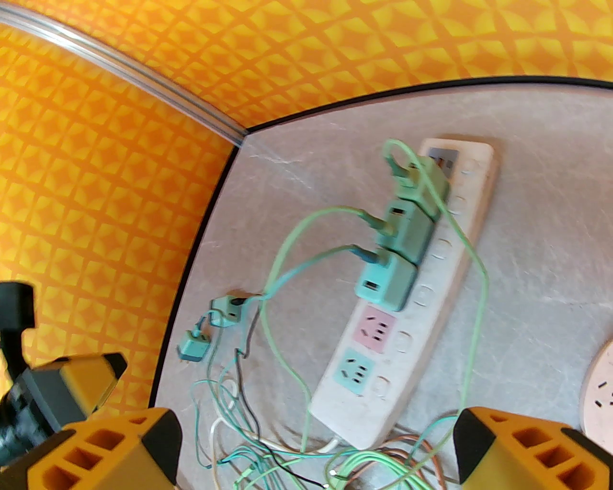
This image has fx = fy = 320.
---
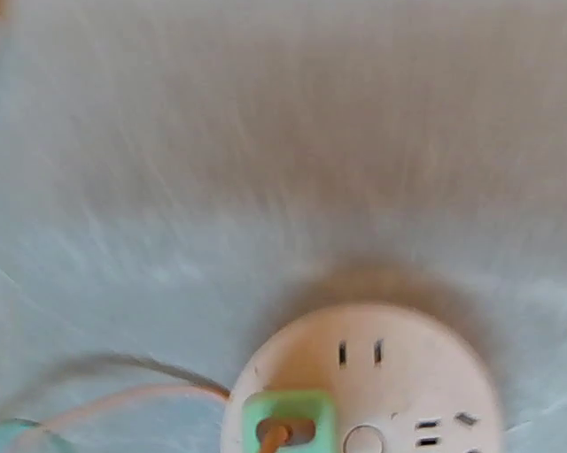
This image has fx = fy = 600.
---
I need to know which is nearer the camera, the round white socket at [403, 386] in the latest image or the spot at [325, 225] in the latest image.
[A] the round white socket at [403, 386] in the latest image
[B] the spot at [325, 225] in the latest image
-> A
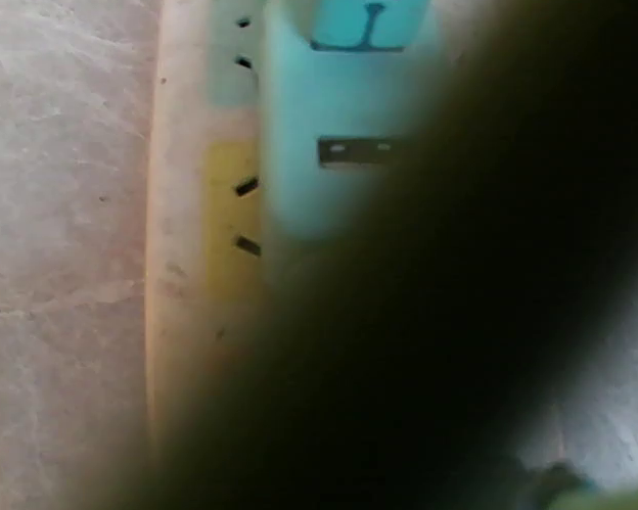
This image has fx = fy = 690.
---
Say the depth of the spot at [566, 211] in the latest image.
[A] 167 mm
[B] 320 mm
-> A
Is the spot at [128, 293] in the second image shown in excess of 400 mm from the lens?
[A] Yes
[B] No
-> B
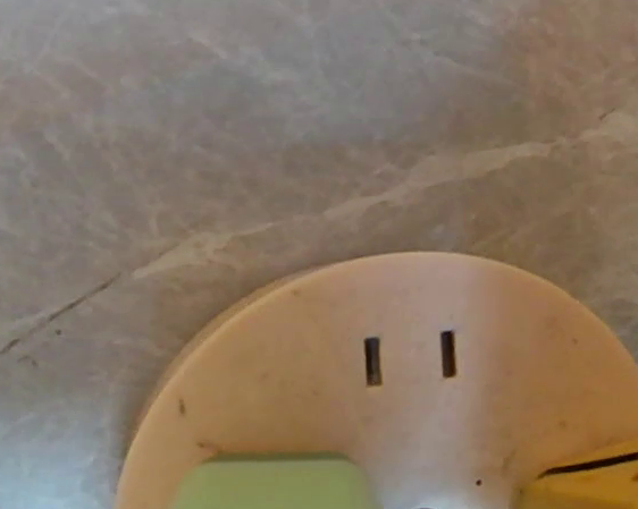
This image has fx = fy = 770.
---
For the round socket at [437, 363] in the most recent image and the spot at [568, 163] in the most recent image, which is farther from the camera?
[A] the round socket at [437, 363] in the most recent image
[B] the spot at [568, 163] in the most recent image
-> B
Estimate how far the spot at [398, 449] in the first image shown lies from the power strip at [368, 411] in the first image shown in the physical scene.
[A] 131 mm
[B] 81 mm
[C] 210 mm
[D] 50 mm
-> D
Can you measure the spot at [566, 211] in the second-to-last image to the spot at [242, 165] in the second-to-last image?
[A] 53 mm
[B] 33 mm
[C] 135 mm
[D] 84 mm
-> D
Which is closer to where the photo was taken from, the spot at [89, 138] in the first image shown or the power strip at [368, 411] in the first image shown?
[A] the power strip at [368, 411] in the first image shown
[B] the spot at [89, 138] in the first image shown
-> A
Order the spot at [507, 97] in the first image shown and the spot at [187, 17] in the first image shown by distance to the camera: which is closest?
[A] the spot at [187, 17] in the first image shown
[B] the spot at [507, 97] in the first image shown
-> B
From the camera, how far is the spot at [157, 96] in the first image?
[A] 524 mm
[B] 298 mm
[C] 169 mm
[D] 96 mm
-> A
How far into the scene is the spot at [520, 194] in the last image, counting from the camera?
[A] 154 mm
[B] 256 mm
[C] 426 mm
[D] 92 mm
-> A
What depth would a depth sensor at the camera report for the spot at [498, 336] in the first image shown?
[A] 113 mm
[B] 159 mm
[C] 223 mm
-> C
